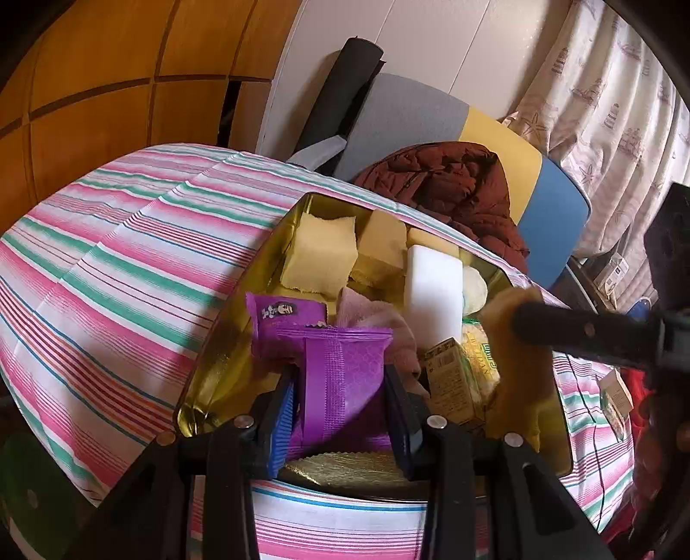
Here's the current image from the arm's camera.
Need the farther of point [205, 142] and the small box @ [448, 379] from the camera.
Point [205, 142].
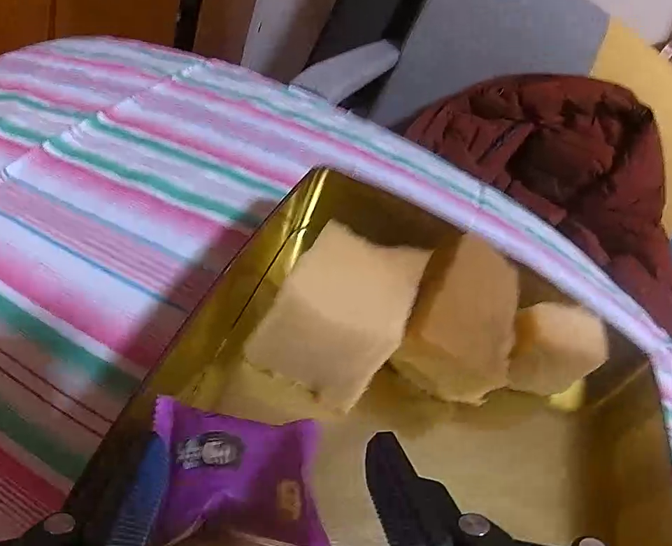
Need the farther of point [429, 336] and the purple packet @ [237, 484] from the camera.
Point [429, 336].
